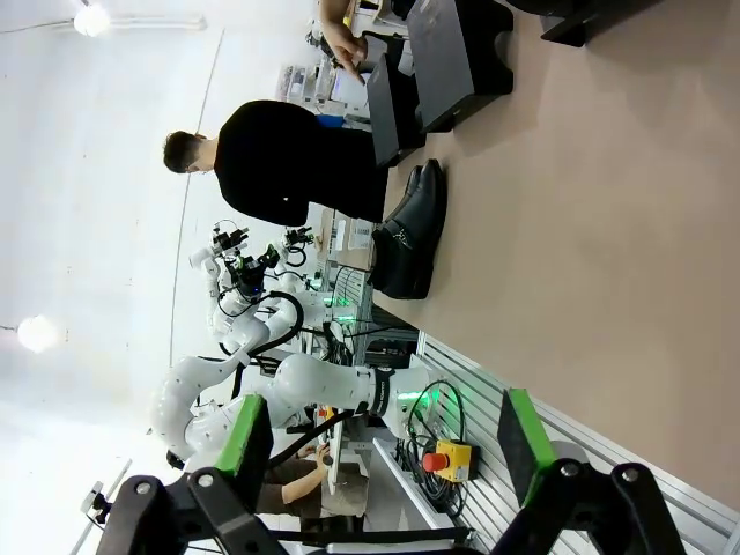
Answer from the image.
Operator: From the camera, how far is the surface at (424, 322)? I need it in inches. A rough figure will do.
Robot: The depth is 31 in.
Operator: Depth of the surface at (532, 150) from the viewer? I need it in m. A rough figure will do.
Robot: Estimated at 0.48 m.
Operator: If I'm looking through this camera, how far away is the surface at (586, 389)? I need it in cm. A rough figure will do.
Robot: 34 cm.
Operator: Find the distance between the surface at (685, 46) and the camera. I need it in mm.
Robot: It's roughly 232 mm from the lens.
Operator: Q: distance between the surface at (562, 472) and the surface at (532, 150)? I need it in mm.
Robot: Approximately 468 mm.
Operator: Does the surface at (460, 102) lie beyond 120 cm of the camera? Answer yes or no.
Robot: No
